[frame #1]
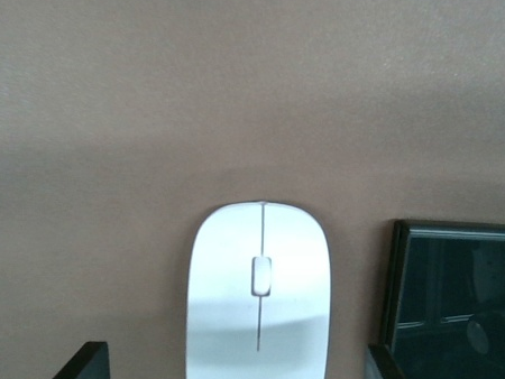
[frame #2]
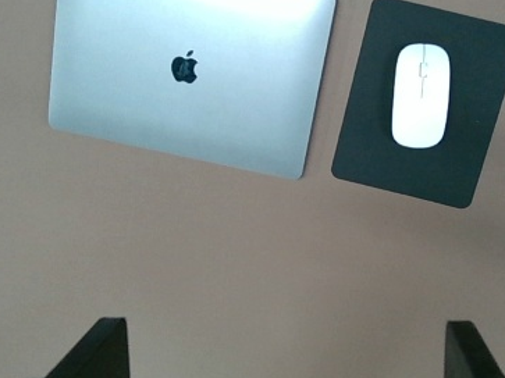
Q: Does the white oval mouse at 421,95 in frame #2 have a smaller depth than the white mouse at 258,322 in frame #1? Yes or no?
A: No
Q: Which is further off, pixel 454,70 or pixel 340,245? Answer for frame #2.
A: pixel 340,245
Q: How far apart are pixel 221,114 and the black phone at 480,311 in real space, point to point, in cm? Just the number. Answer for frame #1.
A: 13.8
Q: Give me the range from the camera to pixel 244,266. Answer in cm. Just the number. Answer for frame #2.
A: 67.1
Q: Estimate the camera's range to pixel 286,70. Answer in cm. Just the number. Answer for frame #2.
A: 58.1
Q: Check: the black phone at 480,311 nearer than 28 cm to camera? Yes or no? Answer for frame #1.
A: Yes
